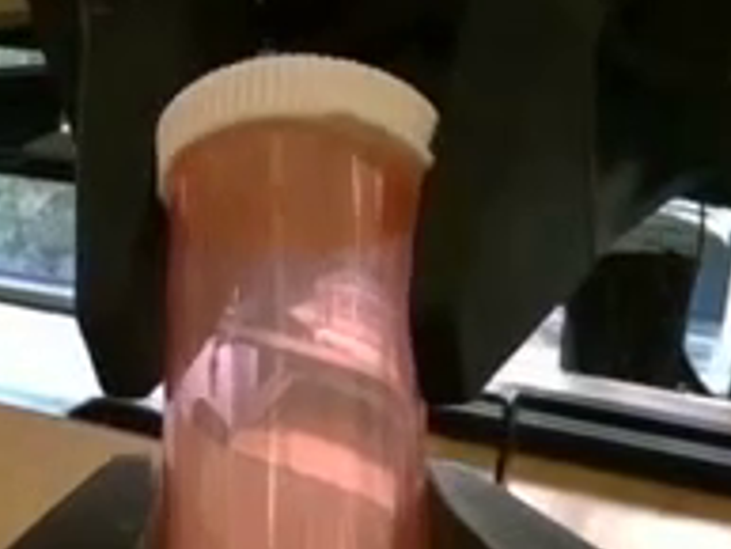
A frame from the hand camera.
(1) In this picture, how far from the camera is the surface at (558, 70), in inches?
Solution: 4.8 in
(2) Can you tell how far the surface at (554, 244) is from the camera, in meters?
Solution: 0.121 m
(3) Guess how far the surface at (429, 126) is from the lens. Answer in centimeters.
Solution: 11.5 cm
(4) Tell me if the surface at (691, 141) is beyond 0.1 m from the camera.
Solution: yes
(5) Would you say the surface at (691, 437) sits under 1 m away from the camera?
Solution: yes
